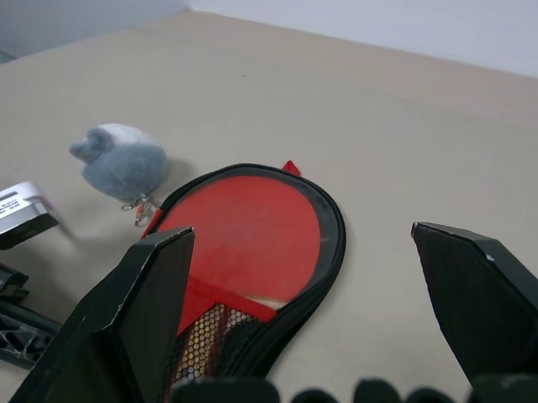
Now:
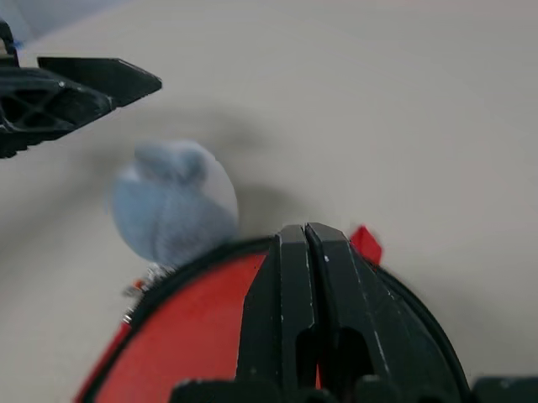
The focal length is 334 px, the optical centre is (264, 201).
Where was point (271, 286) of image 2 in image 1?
on the gripper
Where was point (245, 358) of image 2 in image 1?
on the gripper
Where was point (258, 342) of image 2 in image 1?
on the gripper
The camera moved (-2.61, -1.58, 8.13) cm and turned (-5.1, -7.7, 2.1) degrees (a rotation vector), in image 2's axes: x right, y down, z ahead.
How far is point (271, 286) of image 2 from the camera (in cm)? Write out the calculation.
Same point in image 1: it moves with the camera, so can't triangulate
Estimated depth ≈ 7.0 cm
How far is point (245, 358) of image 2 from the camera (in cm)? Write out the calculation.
Same point in image 1: it moves with the camera, so can't triangulate
Estimated depth ≈ 5.7 cm
